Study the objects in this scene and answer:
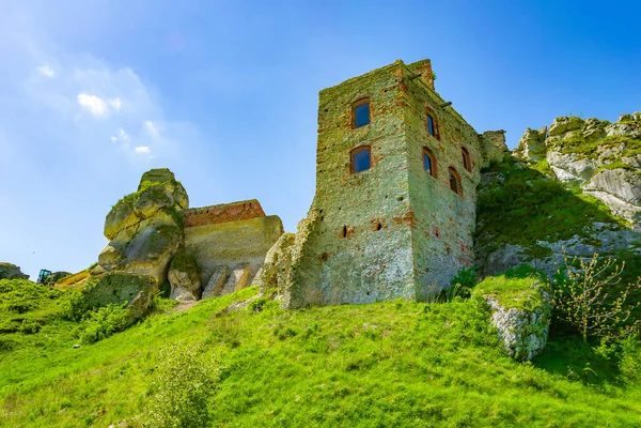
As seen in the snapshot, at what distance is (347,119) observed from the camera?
22344mm

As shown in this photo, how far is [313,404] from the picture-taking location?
37.2 ft

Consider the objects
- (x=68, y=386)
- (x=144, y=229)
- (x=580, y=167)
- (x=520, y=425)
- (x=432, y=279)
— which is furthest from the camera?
(x=144, y=229)

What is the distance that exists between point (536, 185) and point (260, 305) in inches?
605

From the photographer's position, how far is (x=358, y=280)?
61.2 ft

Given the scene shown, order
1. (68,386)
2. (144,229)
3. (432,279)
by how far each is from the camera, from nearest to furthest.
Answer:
(68,386)
(432,279)
(144,229)

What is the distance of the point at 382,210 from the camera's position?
19.2 m

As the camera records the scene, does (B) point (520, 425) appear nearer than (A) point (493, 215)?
Yes

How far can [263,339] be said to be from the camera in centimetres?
1593

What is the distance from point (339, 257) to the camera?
64.0 ft

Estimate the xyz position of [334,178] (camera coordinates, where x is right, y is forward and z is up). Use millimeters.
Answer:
(673, 21188, 1670)

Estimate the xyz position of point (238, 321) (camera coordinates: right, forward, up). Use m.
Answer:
(-3.42, 18.98, -4.49)

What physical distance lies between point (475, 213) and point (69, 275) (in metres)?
36.0

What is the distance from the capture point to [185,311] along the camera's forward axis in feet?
80.5

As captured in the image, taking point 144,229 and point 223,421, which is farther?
point 144,229

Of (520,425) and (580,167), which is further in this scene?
(580,167)

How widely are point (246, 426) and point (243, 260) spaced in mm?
23404

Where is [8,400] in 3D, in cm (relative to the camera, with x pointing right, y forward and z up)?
(-1026, 1491, -612)

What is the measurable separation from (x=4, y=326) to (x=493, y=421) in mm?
23409

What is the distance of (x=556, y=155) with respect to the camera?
81.9 ft

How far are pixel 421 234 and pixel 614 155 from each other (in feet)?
36.5

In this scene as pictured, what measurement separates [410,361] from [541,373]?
11.3 feet

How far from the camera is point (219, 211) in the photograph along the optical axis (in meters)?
36.2
